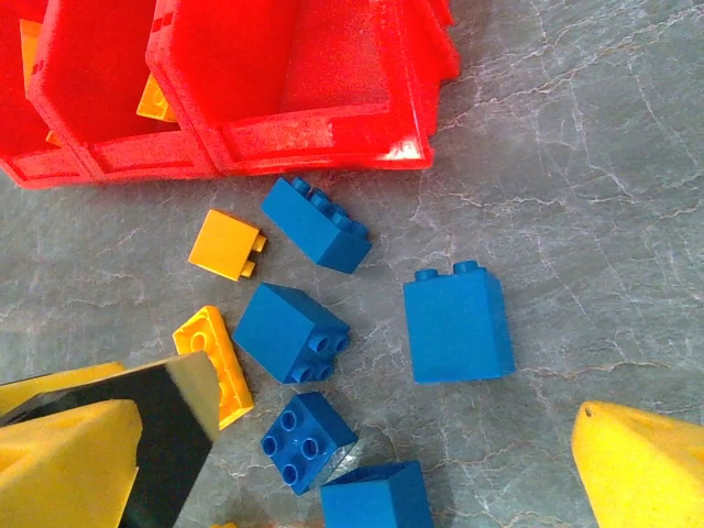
In the camera image, is it false that the blue block near (455, 314) isn't on the yellow brick near (204, 332)'s right?
(a) yes
(b) no
a
Numbering the items starting from the image's right edge, which gets number 1, the yellow brick near (204, 332) or the blue block near (455, 314)?
(a) the blue block
(b) the yellow brick
a
With +z pointing forward from the camera, does the blue block near (455, 314) have the greater z coordinate compared with the yellow brick near (204, 332)?
(a) no
(b) yes
a
For which would a laser rangefinder at the camera measure a shorter light flight time: the blue block near (455, 314) or the yellow brick near (204, 332)?
(a) the blue block
(b) the yellow brick
a
